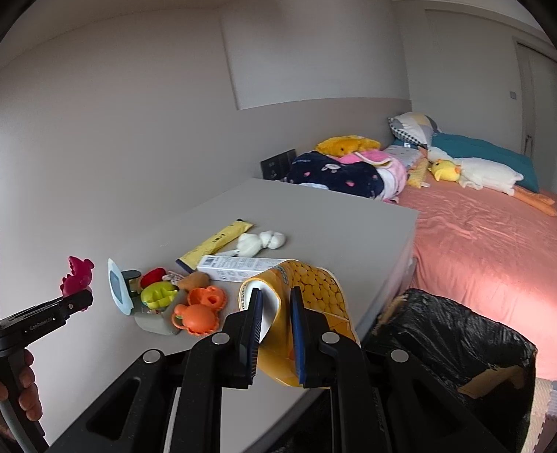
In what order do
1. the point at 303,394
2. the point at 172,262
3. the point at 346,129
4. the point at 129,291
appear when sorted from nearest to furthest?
the point at 303,394, the point at 129,291, the point at 172,262, the point at 346,129

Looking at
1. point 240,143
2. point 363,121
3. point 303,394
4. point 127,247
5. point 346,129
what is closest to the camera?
point 303,394

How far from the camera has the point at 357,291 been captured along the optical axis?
0.840 ft

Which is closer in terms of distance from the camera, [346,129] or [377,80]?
[346,129]

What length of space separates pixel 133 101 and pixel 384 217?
1.921 feet

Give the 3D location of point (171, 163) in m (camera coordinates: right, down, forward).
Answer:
(-0.261, -0.157, 0.496)

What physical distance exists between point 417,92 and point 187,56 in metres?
2.70

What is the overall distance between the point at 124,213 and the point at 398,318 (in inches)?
23.94

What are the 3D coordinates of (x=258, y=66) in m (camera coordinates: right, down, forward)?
(-0.061, -0.516, 0.590)

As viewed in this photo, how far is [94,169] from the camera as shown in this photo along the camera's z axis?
355 millimetres

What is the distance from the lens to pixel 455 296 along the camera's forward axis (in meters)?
0.61

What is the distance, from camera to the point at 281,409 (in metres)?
0.15

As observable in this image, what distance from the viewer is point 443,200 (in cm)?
92.7

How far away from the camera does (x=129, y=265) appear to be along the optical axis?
1.256 feet

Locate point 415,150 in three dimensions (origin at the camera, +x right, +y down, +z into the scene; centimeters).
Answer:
(100.0, -56.7, 136.7)

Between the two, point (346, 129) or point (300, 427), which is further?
point (346, 129)

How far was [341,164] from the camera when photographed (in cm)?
66.0

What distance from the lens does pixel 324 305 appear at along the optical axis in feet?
0.44

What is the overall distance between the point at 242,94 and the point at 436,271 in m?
0.87

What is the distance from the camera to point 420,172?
3.813 feet

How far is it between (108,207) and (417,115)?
84.64 inches

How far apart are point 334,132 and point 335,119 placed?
6.4cm
